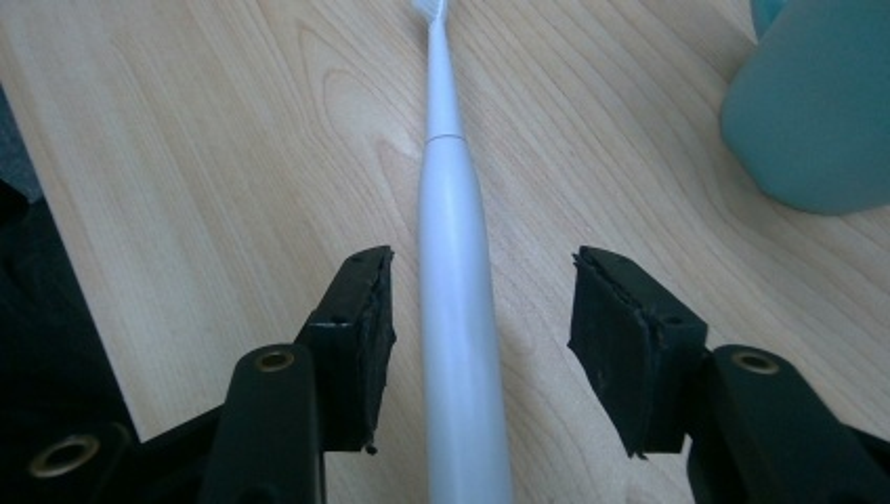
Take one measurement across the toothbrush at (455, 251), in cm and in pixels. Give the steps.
True size ≈ 2.4 cm
Edge pixels: (420, 254), (487, 249)
Size in pixels = √((487 − 420)² + (254 − 249)²) = 67 px
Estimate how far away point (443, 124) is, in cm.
17.6
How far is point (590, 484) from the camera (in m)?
0.15
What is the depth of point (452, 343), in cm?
14.5
